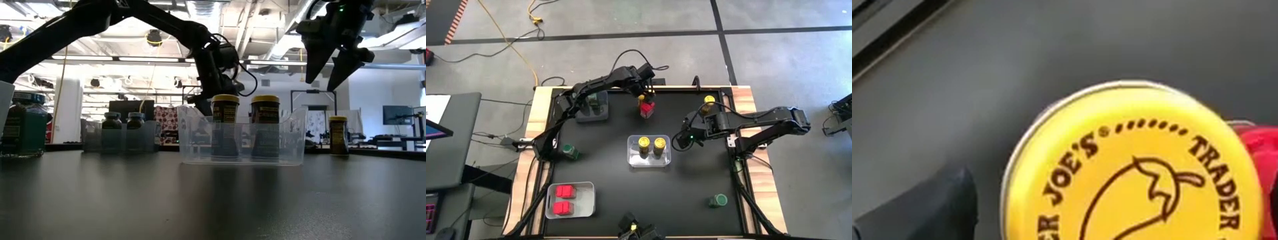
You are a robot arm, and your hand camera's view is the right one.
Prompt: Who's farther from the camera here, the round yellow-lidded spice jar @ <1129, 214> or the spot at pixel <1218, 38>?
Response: the spot at pixel <1218, 38>

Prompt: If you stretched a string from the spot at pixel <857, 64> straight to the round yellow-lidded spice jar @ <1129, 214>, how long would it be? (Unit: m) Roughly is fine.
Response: 0.14 m

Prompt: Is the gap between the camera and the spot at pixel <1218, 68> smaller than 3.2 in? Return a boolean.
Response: false

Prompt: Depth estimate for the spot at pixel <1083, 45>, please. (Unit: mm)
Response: 198 mm

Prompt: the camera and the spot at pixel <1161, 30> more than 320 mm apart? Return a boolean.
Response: false

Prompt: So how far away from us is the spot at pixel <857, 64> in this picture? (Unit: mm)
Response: 188 mm

